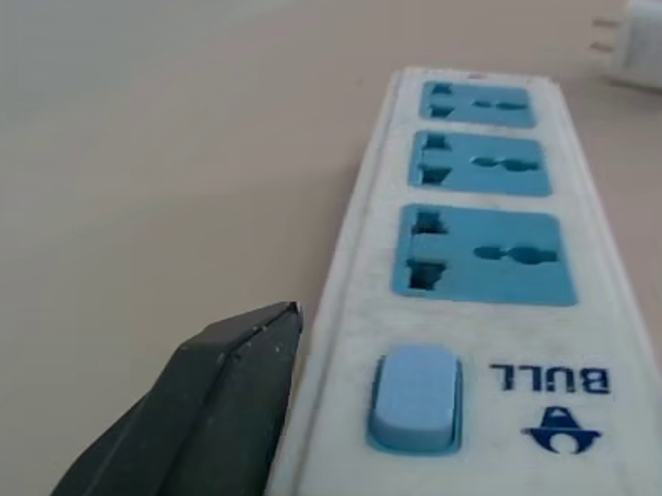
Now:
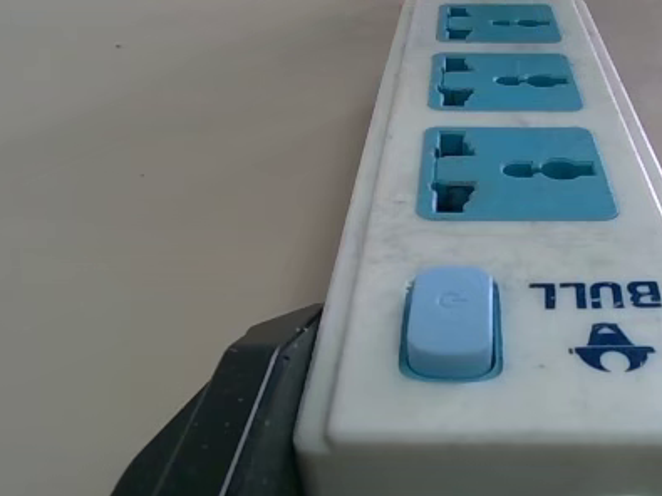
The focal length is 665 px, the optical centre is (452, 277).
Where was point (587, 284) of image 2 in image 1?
moved
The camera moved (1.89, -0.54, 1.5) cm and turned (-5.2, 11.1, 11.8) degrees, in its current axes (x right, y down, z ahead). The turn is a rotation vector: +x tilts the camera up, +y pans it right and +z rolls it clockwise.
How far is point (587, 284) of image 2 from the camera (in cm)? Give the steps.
Same point in image 1: it moved, so can't triangulate
Estimated depth: about 9.5 cm
